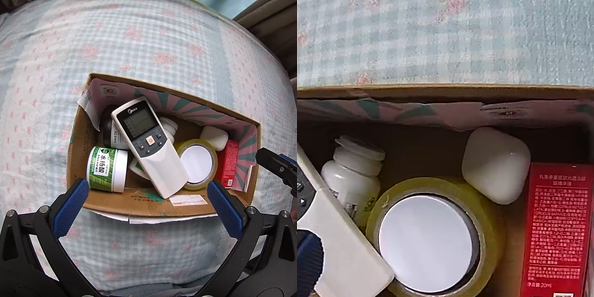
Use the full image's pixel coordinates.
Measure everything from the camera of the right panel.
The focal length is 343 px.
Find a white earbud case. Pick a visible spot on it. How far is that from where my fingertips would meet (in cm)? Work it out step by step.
Where the fingertips would meet: pixel (466, 231), depth ≈ 12.9 cm
White earbud case: pixel (495, 166), depth ≈ 21.2 cm
Forward = object depth - fingertip depth = 21.2 - 12.9 = 8.3 cm
Right of the fingertips ≈ 1.9 cm
Down from the fingertips ≈ -1.8 cm
Distance = √(forward² + right² + down²) = √(8.3² + 1.9² + (-1.8)²) = 8.7 cm
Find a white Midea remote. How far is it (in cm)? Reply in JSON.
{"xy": [302, 202], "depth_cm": 21.9}
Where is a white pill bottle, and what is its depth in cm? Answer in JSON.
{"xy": [352, 172], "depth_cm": 24.2}
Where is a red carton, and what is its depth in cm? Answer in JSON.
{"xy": [556, 241], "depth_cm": 20.1}
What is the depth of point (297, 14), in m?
0.31
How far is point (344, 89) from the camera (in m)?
0.18
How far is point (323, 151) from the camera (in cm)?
28.4
